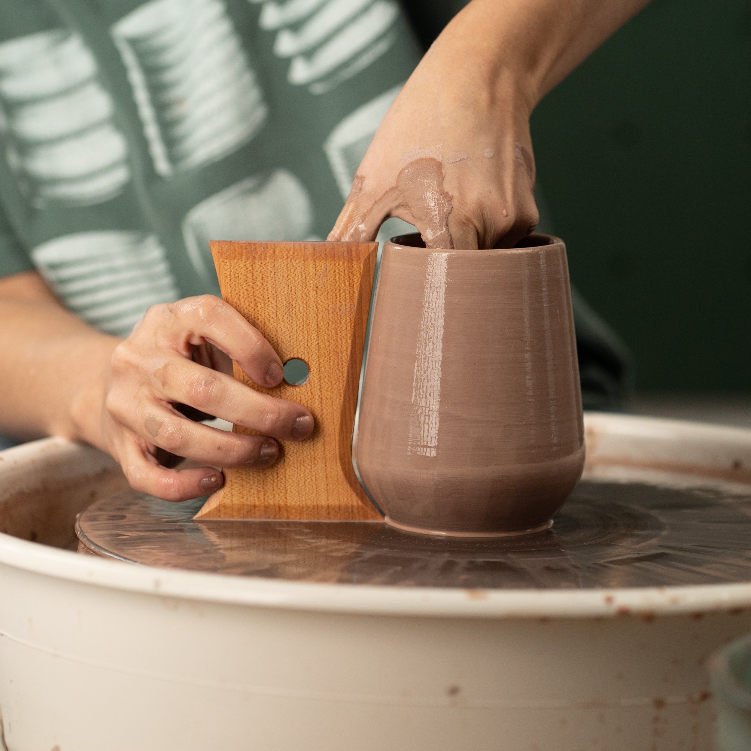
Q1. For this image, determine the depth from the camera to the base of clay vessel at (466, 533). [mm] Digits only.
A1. 570

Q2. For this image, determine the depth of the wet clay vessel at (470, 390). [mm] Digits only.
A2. 545

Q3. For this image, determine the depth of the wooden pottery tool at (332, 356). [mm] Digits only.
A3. 593

